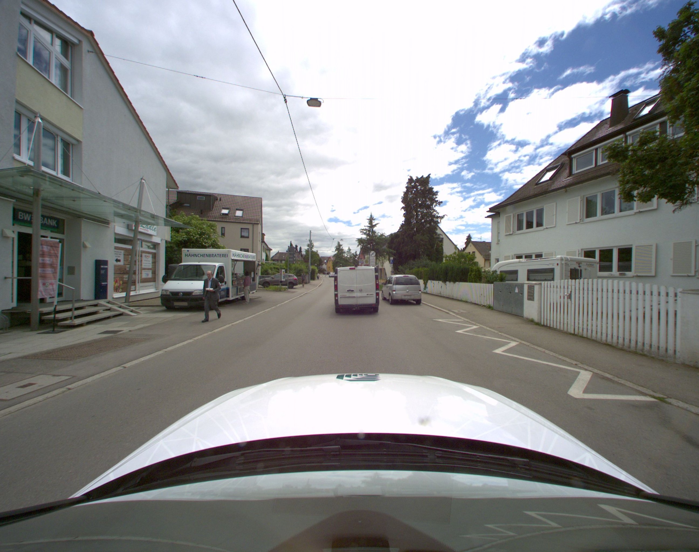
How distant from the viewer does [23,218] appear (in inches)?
296

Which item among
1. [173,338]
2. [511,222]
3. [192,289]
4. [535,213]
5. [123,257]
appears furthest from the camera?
[511,222]

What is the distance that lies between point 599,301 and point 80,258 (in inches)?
636

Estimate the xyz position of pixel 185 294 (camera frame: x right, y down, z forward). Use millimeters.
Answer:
(-6782, 801, 10498)

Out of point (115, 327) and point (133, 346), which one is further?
point (115, 327)

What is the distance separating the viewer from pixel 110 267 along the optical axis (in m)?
11.0

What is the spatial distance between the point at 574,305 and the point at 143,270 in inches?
730

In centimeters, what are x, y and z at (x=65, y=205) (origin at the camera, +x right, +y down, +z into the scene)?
(-1011, -239, 915)

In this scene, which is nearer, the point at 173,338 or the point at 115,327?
the point at 173,338

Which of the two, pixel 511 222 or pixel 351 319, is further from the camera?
pixel 511 222

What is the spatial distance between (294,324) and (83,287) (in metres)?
7.99

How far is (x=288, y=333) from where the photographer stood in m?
7.17

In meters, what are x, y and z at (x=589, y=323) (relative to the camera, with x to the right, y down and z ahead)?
(6.06, 1.25, 6.73)

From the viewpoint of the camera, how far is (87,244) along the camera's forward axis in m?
9.55

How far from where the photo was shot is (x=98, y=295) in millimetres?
10103

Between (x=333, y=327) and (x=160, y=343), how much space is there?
4315 millimetres

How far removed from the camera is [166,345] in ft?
19.3

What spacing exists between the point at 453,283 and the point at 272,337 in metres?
12.3

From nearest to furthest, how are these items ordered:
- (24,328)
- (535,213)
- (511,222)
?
(24,328) → (535,213) → (511,222)

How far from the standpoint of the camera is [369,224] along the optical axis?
30461mm

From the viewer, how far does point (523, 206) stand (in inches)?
708

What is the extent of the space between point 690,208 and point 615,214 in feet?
8.43

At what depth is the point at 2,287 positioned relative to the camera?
22.1 ft
